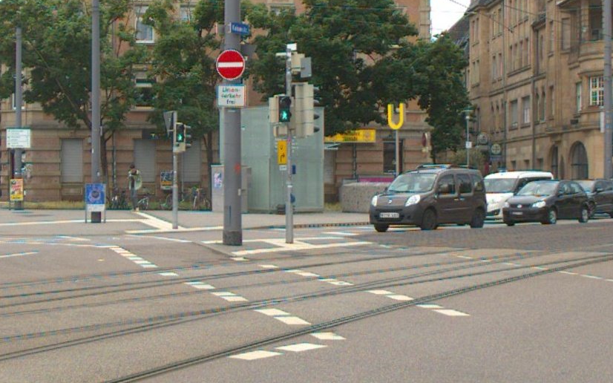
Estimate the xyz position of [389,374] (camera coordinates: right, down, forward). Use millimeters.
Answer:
(614, 1287, 8987)

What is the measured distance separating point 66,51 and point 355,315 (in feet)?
146

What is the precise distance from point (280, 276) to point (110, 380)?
355 inches

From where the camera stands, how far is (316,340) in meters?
10.7

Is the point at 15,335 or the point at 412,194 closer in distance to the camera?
the point at 15,335

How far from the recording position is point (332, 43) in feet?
188

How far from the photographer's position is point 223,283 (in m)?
16.4

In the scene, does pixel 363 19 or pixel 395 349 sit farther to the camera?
pixel 363 19

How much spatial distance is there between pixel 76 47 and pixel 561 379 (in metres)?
48.5

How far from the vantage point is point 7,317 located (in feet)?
39.7

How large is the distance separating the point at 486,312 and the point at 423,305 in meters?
0.84

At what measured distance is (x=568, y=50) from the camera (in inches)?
3074

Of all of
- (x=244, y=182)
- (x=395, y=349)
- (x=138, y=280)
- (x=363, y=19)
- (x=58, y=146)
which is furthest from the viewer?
(x=58, y=146)

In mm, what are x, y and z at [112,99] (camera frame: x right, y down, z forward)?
(-9799, -4402, 59817)

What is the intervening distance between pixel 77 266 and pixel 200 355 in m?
10.1

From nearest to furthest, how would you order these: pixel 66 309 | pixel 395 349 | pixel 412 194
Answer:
pixel 395 349 < pixel 66 309 < pixel 412 194

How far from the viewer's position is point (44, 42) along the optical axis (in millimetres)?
54563

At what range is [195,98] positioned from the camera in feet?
195

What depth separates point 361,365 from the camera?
935 centimetres

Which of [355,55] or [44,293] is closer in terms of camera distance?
[44,293]

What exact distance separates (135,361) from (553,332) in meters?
4.40

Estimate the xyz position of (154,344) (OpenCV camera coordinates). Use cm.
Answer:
(-127, 123, 1002)

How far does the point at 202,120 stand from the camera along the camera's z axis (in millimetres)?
59296
